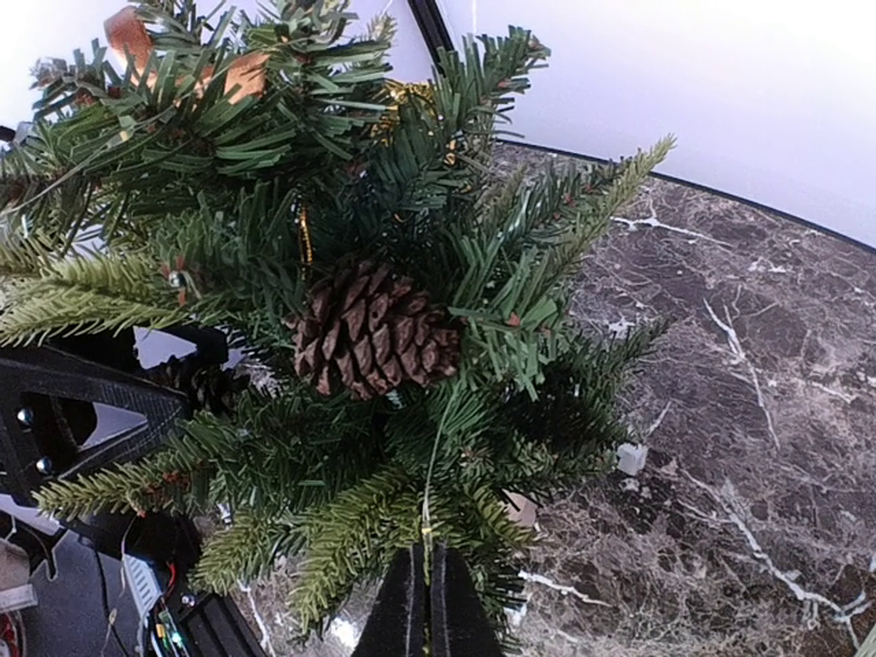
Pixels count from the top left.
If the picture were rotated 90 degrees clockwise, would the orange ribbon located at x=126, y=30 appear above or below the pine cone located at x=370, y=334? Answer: Above.
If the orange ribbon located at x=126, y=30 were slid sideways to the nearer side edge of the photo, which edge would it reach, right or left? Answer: Left.
